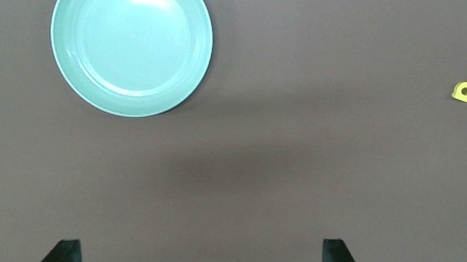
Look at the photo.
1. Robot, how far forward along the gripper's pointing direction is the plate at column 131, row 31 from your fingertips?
361 millimeters in the pointing direction.
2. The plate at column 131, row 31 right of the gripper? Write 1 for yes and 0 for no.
0
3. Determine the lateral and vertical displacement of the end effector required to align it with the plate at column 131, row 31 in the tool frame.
The gripper should go 113 millimeters to the left and 110 millimeters up.
